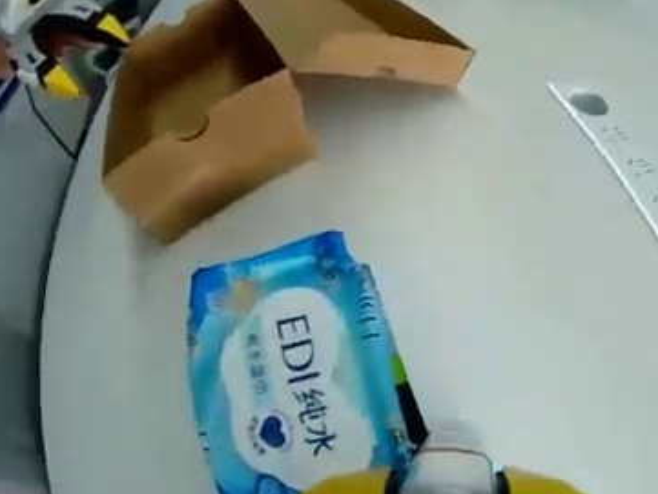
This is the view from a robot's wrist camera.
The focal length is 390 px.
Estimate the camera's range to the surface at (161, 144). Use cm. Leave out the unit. 24.4
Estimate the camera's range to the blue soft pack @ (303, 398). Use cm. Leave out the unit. 18.5
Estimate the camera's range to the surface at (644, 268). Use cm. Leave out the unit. 20.2
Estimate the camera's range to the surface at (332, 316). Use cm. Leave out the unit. 20.4
